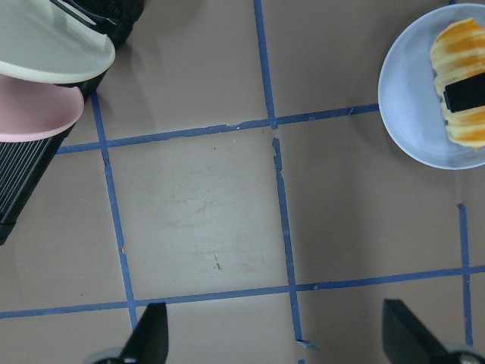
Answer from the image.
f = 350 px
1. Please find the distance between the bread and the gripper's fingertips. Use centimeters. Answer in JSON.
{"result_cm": 39.7}
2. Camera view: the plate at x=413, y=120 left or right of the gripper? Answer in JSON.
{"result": "right"}
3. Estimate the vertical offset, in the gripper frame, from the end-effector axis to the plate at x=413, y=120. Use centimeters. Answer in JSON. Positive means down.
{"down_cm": -10.4}
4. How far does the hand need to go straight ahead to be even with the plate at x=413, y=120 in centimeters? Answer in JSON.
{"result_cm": 31.3}
